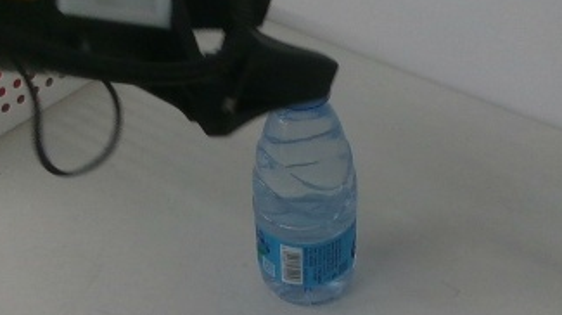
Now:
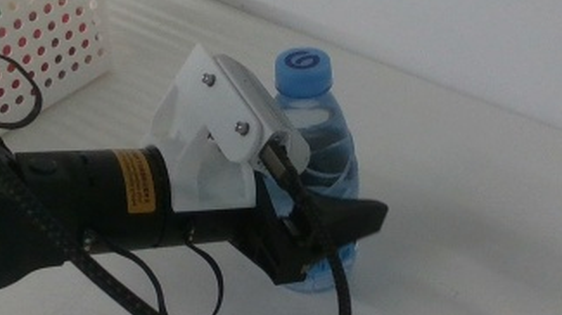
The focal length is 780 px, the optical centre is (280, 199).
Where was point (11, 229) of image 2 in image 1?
moved
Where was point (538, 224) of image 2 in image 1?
[539, 225]
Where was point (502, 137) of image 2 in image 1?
[503, 138]
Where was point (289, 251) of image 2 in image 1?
moved
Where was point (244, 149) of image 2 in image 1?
moved
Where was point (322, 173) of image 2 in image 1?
moved
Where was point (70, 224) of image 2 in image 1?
moved
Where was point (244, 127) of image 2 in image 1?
moved
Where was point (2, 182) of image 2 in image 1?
moved
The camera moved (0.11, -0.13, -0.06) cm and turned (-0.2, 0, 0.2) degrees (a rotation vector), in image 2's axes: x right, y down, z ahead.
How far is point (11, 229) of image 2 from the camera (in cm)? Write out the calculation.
In image 1: it moved, so can't triangulate
Depth by eye ~ 36.1 cm
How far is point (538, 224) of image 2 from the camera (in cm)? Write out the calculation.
In image 1: (539, 225)
Lens distortion: small
Corrected for the turn = (539, 225) rotated by (0.2, 0, -0.2) degrees = (539, 221)
Parallax in y = 221 - 224 = -3 px, too small to triangulate
Depth by eye ~ 56.2 cm
